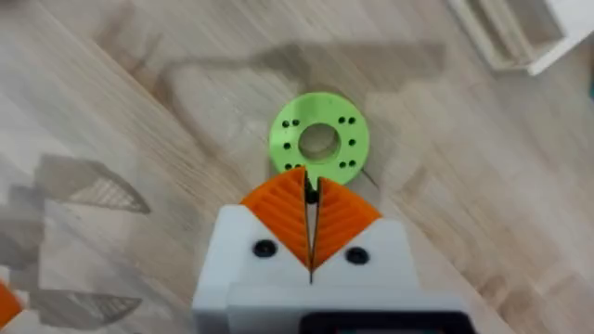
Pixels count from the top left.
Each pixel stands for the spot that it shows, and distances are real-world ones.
(1) Distance, pixel [403, 164] to pixel [468, 165]? Roughly is fine.
Solution: Around 6 centimeters.
(2) Distance, pixel [442, 26] to pixel [425, 118]? Roughly is fine.
Solution: Around 8 centimeters.
(3) Distance, pixel [62, 151] to pixel [403, 64]? Roughly is fine.
Solution: Around 32 centimeters.
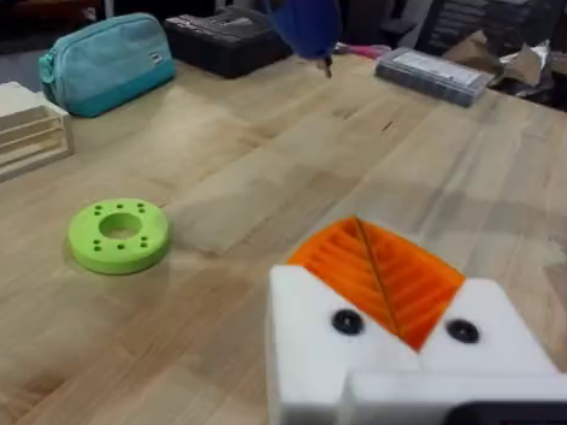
(4) Distance, pixel [536, 57] to pixel [139, 55]? Roughly is fine.
Solution: Around 134 centimeters.
(5) Distance, pixel [452, 288] to pixel [161, 169]? Roughly is fine.
Solution: Around 42 centimeters.
(6) Distance, pixel [229, 33] to pixel [367, 124]? Roughly is fine.
Solution: Around 28 centimeters.
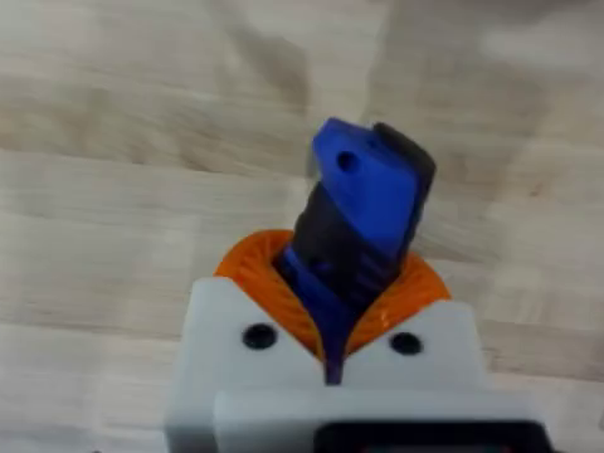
(7) Distance, pixel [357, 81] to pixel [44, 410]? Roughly is fine.
Solution: Around 36 centimeters.
(8) Distance, pixel [86, 336] to pixel [169, 87]? Roughly is fine.
Solution: Around 20 centimeters.
(9) Distance, pixel [18, 106] to pixel [590, 311]? Roughly is fine.
Solution: Around 44 centimeters.
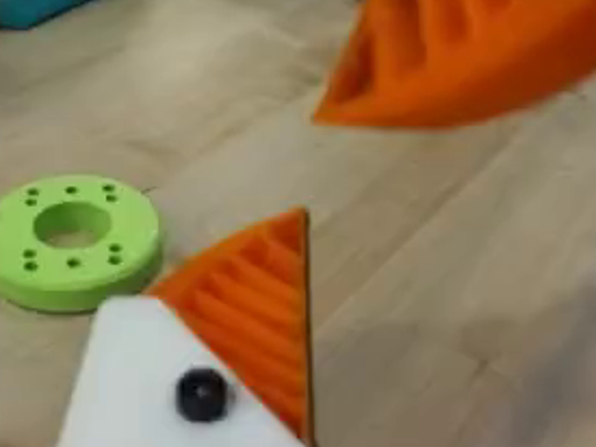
(10) Distance, pixel [42, 324] to pixel [482, 185]? Roughly is fine.
Solution: Around 28 centimeters.
(11) Distance, pixel [417, 200] to pixel [250, 146]? Roughly is fine.
Solution: Around 11 centimeters.
(12) Distance, pixel [519, 343] to pixel [430, 135]? Roughly is fine.
Solution: Around 19 centimeters.
